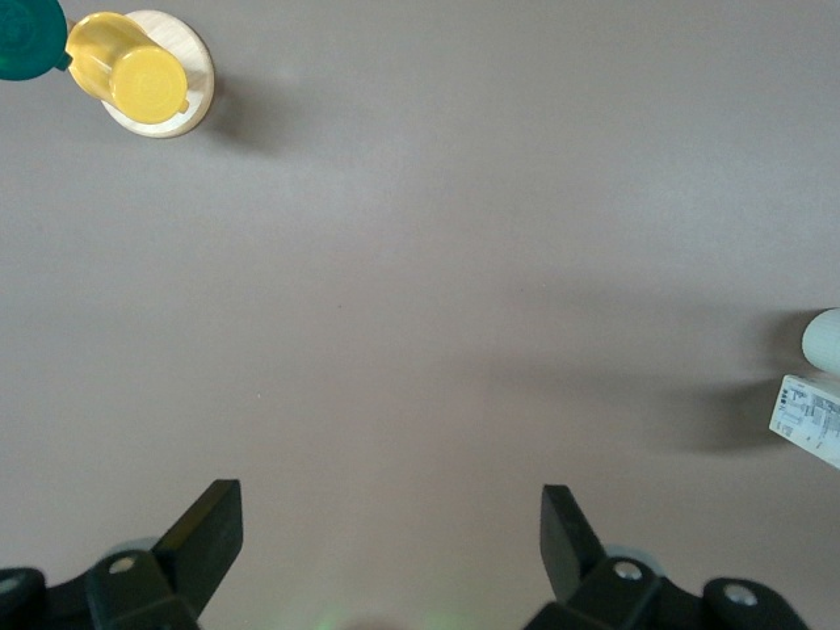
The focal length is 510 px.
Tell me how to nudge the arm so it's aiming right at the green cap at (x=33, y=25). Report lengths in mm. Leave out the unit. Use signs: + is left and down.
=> [+244, -239]
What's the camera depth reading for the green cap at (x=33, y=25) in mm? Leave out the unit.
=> 330
